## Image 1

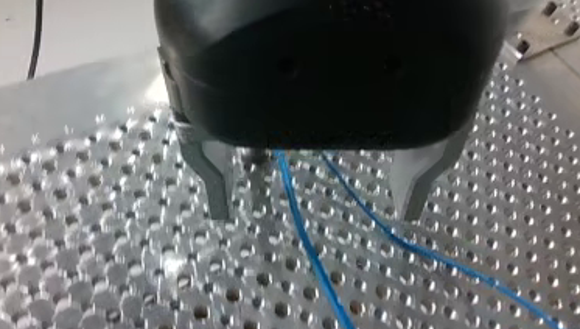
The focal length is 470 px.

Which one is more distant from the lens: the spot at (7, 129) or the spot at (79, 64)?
The spot at (79, 64)

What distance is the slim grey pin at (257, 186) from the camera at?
30.6 centimetres

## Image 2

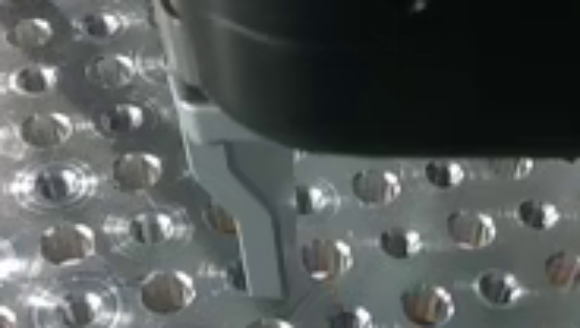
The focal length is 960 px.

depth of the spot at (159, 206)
17.8 centimetres

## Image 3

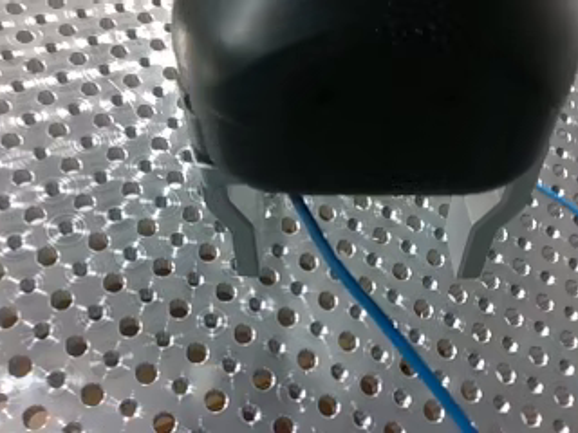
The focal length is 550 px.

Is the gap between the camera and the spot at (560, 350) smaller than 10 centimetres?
No

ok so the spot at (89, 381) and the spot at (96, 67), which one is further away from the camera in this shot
The spot at (96, 67)

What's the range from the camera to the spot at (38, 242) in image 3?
23.2 centimetres

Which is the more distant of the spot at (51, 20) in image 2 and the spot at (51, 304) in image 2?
The spot at (51, 20) in image 2

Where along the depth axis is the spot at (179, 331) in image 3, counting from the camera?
22.3 centimetres

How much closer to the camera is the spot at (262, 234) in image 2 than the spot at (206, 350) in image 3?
7.3 centimetres

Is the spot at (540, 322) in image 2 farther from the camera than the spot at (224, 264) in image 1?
No

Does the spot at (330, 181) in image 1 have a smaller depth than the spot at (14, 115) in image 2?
No

